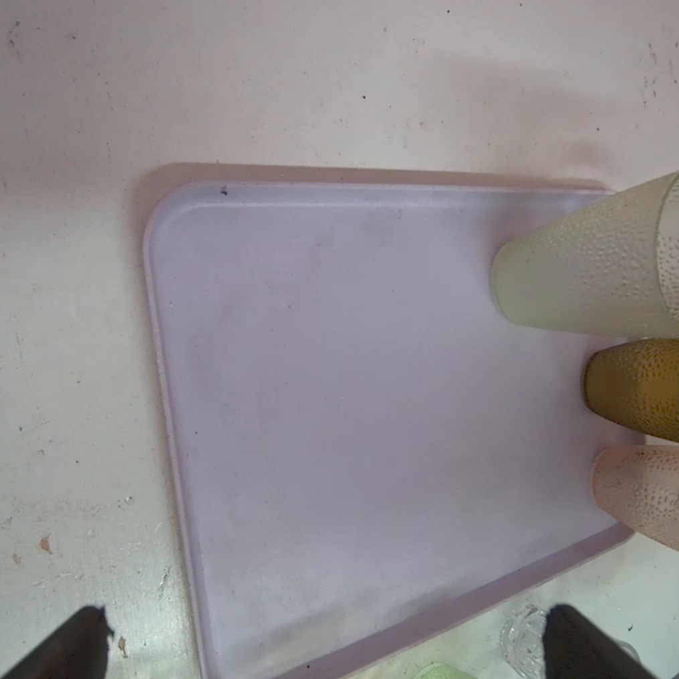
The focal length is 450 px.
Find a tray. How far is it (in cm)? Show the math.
Location: (386, 438)
Endpoints: (370, 186), (431, 635)
Apparent size = √((431 − 370)² + (635 − 186)²) = 453 px
Physical size ≈ 27.4 cm
Distance from the camera = focal length × physical size ÷ apparent size = 450 × 27.4 ÷ 453 = 27.2 cm
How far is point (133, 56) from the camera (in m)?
0.216
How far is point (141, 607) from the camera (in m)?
0.232
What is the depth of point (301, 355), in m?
0.259
